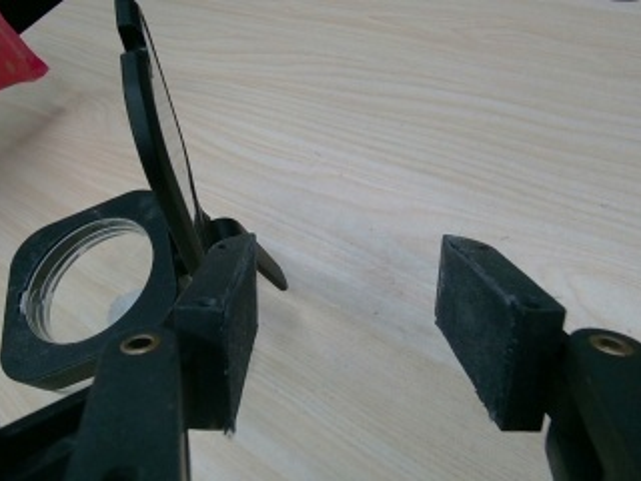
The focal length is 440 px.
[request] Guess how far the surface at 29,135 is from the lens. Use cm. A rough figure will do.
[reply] 38 cm
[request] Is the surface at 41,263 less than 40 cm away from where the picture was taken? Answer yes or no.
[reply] Yes
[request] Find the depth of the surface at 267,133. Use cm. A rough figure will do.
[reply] 32 cm
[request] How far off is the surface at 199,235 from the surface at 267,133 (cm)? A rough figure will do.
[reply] 22 cm
